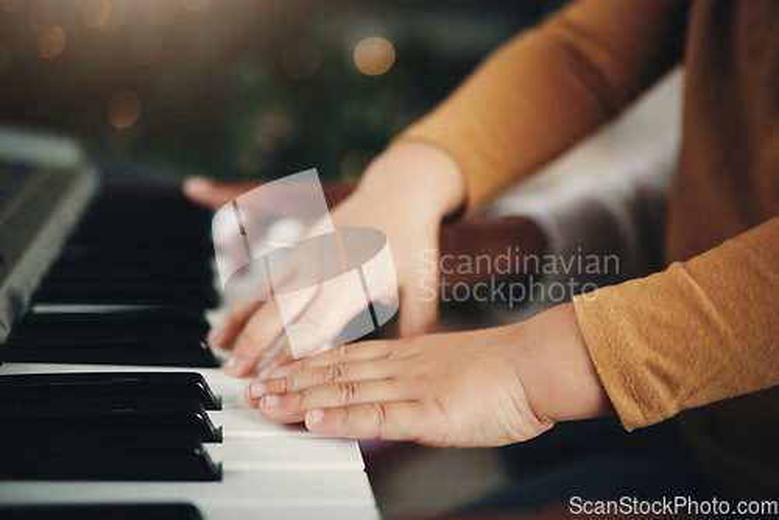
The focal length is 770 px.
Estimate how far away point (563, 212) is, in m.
0.405
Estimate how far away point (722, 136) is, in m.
0.326
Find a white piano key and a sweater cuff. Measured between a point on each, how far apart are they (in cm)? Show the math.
White piano key: at (287, 453), depth ≈ 24.3 cm
Sweater cuff: at (617, 360), depth ≈ 23.2 cm
Difference in the image plane ≈ 10.6 cm
Depth difference = 24.3 - 23.2 = 1.1 cm
Straight-line distance = √(difference in the image plane² + depth difference²) = √(10.6² + 1.1²) = 10.7 cm
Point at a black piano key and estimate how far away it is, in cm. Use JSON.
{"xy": [112, 324], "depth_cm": 28.8}
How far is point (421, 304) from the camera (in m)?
0.299
